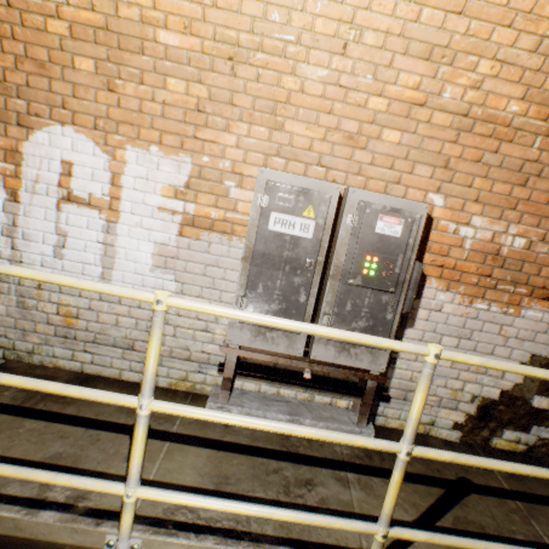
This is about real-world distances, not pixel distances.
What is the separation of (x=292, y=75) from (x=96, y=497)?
2797mm

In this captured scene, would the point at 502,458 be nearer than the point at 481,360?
No

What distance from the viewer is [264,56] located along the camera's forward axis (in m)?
2.56

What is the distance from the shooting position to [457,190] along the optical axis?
112 inches

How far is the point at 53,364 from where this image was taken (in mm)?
3359

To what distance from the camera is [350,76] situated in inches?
101

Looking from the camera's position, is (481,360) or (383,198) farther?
(383,198)

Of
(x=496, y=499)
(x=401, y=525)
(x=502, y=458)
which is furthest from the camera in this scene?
(x=502, y=458)

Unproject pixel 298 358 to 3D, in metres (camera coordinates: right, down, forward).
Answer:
(0.21, 0.68, 3.16)

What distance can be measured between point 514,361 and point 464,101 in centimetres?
216

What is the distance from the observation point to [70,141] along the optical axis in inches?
115

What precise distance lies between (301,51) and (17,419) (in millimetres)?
3037

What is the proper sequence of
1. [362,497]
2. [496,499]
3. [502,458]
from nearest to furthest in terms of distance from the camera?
[362,497], [496,499], [502,458]

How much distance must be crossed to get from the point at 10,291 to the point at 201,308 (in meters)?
2.33

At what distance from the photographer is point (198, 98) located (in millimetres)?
2756

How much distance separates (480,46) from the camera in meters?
2.33

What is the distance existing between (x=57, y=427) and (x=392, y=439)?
2.48 meters

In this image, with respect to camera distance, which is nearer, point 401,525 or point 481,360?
point 481,360

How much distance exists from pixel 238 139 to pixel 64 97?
4.08 ft

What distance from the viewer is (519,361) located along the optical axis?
3177 mm

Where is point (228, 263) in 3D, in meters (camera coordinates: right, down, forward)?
(-0.35, -0.09, 3.11)

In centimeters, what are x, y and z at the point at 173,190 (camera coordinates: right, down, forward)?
(-75, -64, 299)

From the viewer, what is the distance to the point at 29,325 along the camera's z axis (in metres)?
3.30
